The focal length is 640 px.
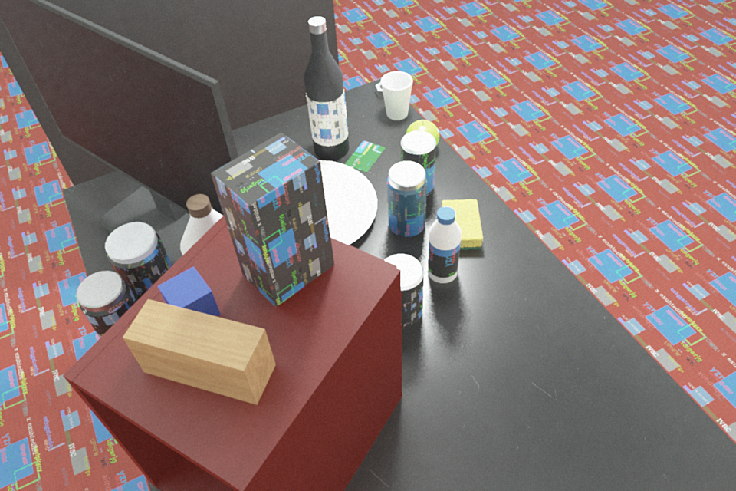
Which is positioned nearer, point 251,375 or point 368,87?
point 251,375

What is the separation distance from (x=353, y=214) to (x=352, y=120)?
29.9 centimetres

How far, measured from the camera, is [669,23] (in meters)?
2.844

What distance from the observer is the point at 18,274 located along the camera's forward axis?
6.761 ft

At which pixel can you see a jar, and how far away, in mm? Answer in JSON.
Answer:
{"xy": [137, 256], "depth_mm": 1023}

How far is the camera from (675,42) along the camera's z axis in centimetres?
274.4

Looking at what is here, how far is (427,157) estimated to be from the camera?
119.2 cm

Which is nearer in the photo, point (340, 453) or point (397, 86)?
point (340, 453)

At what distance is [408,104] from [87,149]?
2.224 ft

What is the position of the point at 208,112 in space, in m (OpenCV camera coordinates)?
(-0.217, -0.181, 0.868)

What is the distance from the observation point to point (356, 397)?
785 mm

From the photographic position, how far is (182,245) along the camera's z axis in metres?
0.893

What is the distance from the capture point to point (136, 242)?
1041mm

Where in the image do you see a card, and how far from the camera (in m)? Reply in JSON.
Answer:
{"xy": [365, 156], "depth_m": 1.359}

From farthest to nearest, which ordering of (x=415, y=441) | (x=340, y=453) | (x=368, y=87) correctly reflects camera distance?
1. (x=368, y=87)
2. (x=415, y=441)
3. (x=340, y=453)

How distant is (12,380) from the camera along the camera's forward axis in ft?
5.921

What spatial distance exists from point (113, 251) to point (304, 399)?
0.536 m

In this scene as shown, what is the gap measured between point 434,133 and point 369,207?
0.726 feet

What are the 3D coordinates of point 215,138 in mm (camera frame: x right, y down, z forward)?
(-216, -152, 904)
